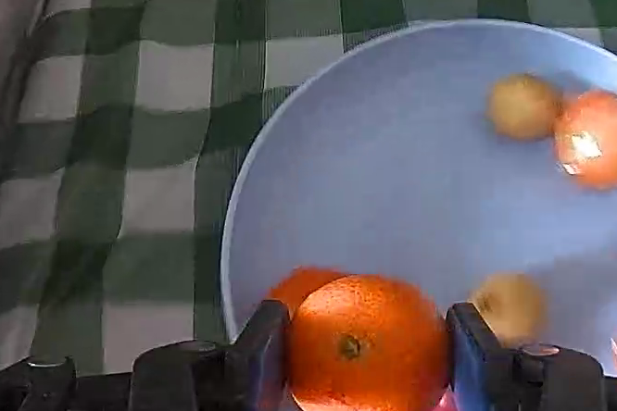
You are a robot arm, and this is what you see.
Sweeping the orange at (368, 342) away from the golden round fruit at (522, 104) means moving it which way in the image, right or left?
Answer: left
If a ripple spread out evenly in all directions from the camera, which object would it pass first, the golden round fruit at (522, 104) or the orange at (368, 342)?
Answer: the orange
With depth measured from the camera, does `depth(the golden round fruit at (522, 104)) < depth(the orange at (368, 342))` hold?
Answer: no
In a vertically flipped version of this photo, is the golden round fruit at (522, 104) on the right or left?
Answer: right
